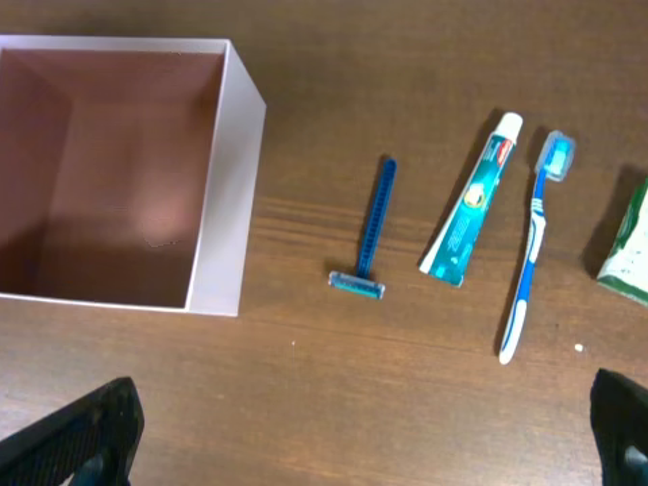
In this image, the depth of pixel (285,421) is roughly 35 cm.
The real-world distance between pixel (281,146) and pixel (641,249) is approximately 30 cm.
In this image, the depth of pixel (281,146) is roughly 39 cm.
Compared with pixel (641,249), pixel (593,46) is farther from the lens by 7 cm.
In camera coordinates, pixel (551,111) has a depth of 36 cm.
